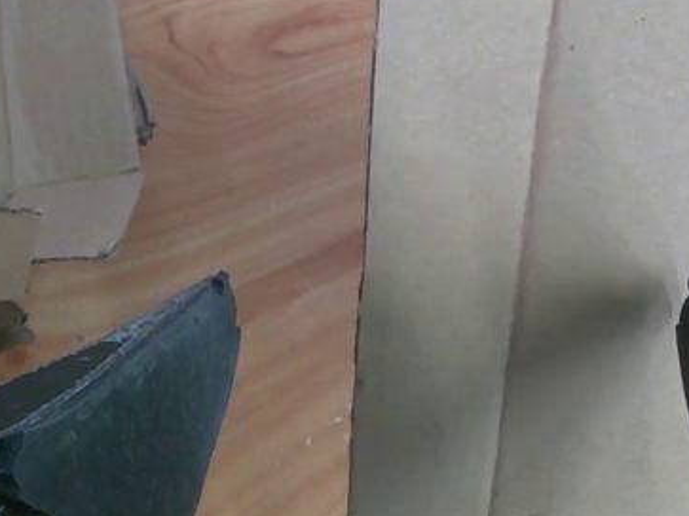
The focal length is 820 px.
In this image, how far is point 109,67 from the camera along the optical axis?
0.201 meters

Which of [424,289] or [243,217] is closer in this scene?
[424,289]

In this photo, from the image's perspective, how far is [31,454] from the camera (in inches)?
3.30

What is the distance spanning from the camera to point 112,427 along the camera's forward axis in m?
0.102

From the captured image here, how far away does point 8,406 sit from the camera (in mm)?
94

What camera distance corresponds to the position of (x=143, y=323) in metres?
0.122

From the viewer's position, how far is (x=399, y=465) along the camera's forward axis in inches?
5.76

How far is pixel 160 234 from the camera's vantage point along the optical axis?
29.5 centimetres

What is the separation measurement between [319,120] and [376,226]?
0.753 feet

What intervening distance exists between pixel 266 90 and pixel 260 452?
0.466ft

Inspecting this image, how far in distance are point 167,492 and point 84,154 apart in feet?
0.328

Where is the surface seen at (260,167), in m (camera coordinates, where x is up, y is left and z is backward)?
(0.036, 0.031, -0.328)

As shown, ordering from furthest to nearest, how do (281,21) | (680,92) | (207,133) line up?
(281,21) > (207,133) > (680,92)

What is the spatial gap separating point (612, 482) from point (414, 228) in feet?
0.213

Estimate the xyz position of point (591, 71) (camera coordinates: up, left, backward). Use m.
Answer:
(0.030, -0.040, -0.126)

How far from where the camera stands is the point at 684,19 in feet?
0.407

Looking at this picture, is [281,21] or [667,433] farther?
[281,21]

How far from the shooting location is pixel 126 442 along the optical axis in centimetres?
10.5

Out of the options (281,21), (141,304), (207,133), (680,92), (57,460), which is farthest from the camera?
(281,21)

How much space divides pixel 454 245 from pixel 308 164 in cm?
21.6

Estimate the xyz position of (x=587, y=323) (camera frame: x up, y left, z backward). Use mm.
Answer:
(-11, -43, -141)

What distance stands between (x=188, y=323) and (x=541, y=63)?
0.067 m

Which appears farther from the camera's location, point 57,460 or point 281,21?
point 281,21
